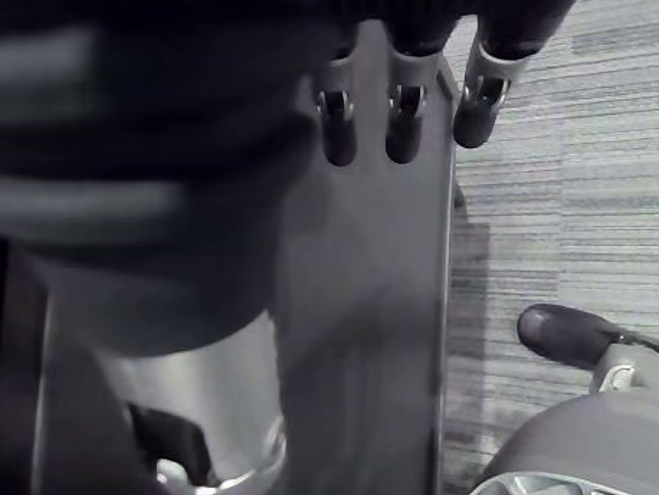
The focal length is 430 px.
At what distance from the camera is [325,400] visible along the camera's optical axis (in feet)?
0.647

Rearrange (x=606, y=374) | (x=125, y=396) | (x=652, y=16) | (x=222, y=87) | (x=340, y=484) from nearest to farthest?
(x=222, y=87), (x=125, y=396), (x=340, y=484), (x=606, y=374), (x=652, y=16)

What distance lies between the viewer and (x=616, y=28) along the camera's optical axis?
0.614 meters

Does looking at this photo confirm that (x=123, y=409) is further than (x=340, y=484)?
No

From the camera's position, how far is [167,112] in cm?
4.8

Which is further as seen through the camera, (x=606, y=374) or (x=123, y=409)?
(x=606, y=374)

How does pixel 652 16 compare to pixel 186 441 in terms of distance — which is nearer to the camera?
pixel 186 441

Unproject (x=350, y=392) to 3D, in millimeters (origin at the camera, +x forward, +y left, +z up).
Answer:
(223, -11, -75)

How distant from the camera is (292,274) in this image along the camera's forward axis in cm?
17.8

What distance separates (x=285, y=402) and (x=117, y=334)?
11.3 centimetres

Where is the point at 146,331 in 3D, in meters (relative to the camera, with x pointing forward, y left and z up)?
(0.064, 0.027, -0.012)

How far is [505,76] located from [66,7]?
102 millimetres

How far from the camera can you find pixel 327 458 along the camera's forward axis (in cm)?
19.9

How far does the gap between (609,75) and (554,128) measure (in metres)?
0.100

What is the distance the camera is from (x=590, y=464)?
0.474 feet

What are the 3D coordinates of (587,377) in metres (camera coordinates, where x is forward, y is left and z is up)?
(0.569, -0.351, -0.177)

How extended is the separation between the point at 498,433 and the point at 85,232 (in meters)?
0.679

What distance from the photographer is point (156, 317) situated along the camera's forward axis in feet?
0.210

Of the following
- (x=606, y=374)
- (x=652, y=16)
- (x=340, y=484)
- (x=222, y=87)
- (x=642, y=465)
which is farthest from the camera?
(x=652, y=16)

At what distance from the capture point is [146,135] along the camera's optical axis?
1.97 inches

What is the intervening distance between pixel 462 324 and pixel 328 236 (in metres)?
0.513

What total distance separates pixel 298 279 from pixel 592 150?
596 millimetres

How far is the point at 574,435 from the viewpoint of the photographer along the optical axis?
0.533ft
